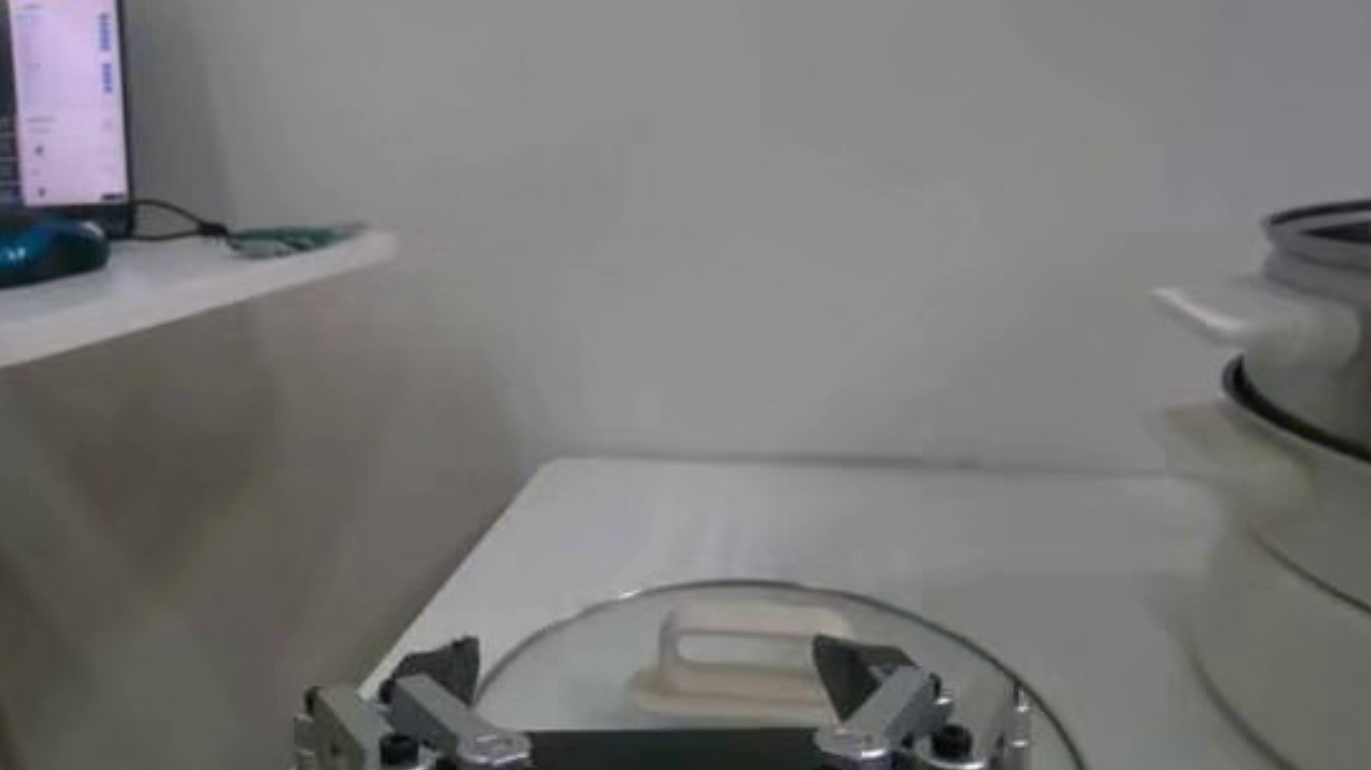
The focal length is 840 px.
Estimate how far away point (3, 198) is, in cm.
71.5
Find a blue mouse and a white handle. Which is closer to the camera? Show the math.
Blue mouse: pixel (21, 249), depth ~ 43.1 cm
White handle: pixel (1248, 312), depth ~ 31.7 cm
Comparison: 31.7 < 43.1
Answer: white handle
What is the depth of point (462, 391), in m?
0.778
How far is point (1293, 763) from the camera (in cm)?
34.3
